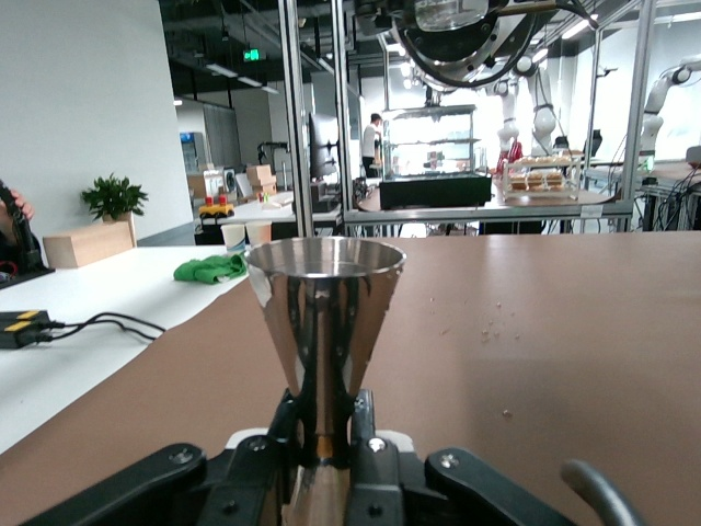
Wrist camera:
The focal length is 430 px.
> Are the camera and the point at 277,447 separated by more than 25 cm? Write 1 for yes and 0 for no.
0
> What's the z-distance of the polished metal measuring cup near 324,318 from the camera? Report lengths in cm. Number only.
11.1
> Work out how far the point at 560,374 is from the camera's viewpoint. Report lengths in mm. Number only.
479
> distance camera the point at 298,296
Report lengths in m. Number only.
0.110
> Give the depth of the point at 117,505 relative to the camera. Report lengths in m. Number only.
0.092
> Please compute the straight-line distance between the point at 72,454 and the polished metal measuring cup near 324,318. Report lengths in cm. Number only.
41.4
